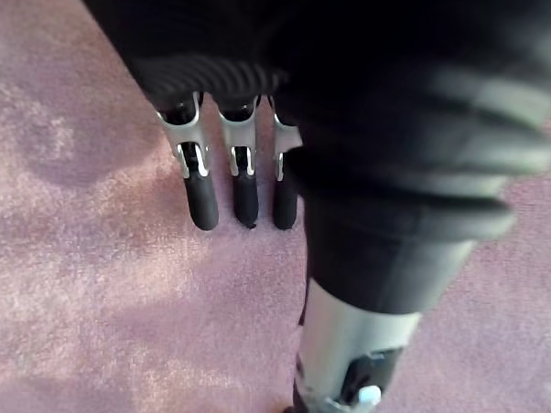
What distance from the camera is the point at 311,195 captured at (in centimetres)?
6.7

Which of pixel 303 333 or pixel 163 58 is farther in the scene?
pixel 303 333

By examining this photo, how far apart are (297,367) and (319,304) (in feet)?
0.100

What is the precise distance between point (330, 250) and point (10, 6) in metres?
0.181

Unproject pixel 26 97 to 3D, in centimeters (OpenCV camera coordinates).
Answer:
(-12.0, -5.2, 13.4)

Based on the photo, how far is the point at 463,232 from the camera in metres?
0.060

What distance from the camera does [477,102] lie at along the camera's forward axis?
5.2 cm

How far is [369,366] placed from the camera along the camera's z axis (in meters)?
0.072

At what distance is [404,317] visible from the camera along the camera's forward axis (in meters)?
0.068

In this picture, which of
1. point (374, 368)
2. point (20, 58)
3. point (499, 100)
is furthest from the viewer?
point (20, 58)

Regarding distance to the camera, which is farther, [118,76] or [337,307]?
[118,76]

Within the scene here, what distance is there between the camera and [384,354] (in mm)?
71

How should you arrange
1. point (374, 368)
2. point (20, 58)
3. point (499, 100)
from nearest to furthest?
point (499, 100), point (374, 368), point (20, 58)

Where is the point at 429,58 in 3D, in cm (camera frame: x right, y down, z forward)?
(2.6, -2.5, 4.8)

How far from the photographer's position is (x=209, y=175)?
14.3 cm

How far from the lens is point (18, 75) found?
0.132m

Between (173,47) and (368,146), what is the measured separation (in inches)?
1.96

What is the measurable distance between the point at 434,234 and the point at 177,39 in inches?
2.83

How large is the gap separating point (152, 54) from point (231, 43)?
0.019 m

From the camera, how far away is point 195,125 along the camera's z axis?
0.116 m

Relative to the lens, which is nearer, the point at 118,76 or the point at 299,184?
the point at 299,184

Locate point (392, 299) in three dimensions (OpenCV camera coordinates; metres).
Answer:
(0.028, 0.022, 0.065)

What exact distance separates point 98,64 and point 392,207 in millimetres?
151
